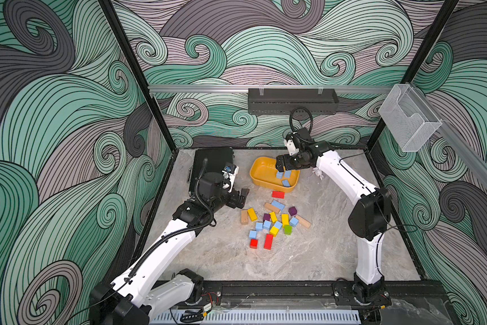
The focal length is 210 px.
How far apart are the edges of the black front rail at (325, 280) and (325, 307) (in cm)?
8.6
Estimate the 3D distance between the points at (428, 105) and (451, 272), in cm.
62.2
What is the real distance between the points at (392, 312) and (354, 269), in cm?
16.5
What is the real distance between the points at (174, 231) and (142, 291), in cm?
12.5
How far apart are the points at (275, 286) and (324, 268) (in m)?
0.20
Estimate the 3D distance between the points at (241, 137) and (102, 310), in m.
0.96
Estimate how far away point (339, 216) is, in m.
0.96
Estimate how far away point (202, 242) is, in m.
0.88
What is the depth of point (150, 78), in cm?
95.0
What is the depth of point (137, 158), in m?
0.93
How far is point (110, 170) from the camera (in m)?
0.77
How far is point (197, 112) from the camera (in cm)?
109.6
